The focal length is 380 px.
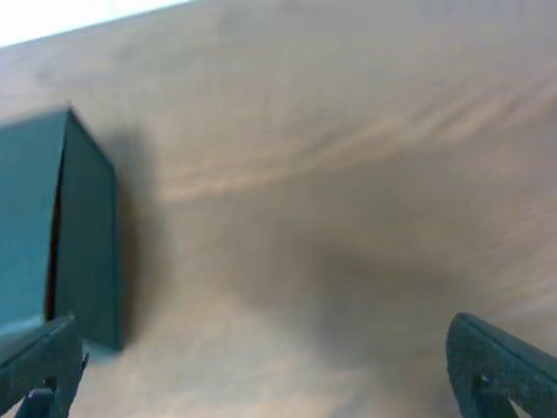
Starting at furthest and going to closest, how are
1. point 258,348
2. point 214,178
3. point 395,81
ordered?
1. point 395,81
2. point 214,178
3. point 258,348

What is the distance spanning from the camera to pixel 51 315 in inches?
7.66

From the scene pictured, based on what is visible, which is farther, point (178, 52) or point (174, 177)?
point (178, 52)

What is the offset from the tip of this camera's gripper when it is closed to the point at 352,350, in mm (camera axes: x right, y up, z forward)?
(54, -60, 159)

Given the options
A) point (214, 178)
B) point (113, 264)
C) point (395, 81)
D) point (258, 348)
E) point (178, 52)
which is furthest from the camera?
point (178, 52)

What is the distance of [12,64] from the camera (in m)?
0.475

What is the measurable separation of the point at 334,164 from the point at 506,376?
273 millimetres

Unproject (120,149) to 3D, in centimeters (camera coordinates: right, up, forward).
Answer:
(-16.1, 6.1, 37.3)

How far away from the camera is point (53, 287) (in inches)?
7.95

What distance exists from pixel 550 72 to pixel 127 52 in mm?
467

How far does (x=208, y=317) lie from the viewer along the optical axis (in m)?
0.274

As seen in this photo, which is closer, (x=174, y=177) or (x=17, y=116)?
(x=174, y=177)

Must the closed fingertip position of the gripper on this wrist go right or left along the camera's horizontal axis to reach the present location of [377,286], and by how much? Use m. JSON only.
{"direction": "right", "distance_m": 0.076}

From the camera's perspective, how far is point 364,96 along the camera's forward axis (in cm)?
38.0

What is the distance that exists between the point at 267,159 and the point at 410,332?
0.610 feet

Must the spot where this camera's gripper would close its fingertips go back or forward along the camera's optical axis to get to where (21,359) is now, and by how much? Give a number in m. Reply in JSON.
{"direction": "back", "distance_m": 0.024}

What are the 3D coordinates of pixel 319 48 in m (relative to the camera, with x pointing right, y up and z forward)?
(0.046, 0.182, 0.428)

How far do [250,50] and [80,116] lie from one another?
0.207 meters

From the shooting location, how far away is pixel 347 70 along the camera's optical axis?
404 mm

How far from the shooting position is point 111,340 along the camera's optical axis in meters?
0.257

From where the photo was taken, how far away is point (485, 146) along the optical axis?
0.334 meters

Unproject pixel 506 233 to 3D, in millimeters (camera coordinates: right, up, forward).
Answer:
(170, -19, 289)

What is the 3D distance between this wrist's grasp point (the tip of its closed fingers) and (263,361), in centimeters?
17.4

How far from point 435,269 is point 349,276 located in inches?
2.43

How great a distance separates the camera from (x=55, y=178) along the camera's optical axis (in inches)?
9.37

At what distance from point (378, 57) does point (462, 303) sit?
271 millimetres

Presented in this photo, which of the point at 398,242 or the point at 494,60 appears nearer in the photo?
the point at 398,242
